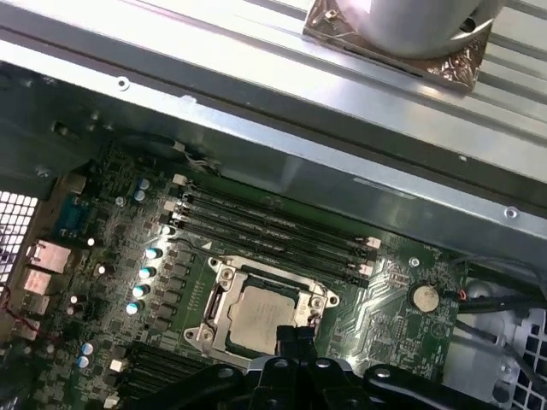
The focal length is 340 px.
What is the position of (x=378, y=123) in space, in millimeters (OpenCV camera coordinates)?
(93, -75, 295)

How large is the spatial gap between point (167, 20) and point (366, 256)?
26.1 cm

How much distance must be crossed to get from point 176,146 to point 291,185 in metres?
0.08

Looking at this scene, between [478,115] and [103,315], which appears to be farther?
[478,115]

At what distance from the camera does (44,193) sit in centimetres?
22.0

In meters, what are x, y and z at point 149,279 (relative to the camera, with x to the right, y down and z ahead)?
(-0.090, 0.053, 0.251)

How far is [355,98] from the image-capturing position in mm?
297

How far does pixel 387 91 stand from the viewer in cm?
29.9

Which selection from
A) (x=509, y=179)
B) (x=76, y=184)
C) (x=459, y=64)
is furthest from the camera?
(x=459, y=64)

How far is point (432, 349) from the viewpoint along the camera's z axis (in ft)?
0.84

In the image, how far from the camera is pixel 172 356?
245 millimetres

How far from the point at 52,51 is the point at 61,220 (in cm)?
16.2

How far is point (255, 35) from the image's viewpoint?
0.30 metres

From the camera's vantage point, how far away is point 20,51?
11.2 centimetres

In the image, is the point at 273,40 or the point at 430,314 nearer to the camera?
the point at 430,314

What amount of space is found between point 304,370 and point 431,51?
28.0cm

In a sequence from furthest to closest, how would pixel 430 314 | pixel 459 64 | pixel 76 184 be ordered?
pixel 459 64 → pixel 430 314 → pixel 76 184

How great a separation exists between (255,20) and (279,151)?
0.776 feet

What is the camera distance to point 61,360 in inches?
9.55

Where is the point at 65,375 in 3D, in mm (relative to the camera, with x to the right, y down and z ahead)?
(-149, 120, 242)

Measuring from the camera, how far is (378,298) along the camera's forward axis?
258 mm

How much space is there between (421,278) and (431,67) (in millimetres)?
181

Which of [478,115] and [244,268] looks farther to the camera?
[478,115]
